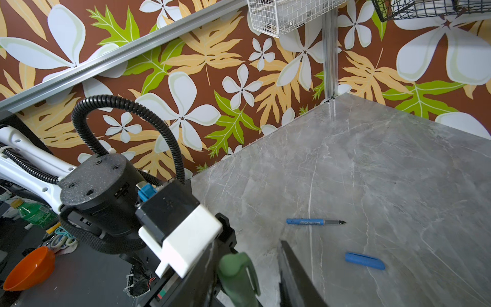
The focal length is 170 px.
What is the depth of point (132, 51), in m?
0.441
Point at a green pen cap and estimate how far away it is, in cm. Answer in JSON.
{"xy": [235, 274], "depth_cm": 8.6}
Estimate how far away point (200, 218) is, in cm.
11.0
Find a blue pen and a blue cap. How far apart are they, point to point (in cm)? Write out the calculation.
Blue pen: at (314, 221), depth ~ 37.9 cm
Blue cap: at (364, 261), depth ~ 30.1 cm
Difference across the image ~ 6.7 cm
Depth difference = 37.9 - 30.1 = 7.8 cm
Total distance = sqrt(difference across the image**2 + depth difference**2) = sqrt(6.7**2 + 7.8**2) = 10.3 cm
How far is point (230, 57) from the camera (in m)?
0.558
